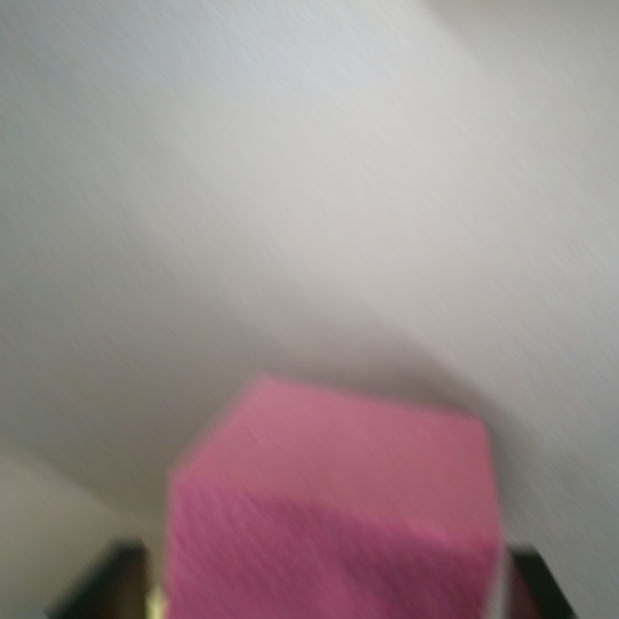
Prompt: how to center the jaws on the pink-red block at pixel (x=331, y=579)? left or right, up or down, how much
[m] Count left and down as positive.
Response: -0.004, -0.025

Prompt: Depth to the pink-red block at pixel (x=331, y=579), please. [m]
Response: 0.110

